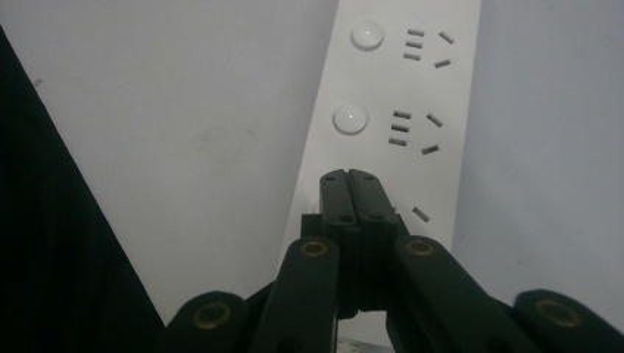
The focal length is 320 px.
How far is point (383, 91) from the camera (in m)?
0.142
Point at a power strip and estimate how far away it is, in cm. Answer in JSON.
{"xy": [389, 122], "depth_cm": 13.9}
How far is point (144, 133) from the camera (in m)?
0.173
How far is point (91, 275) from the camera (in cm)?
15.9
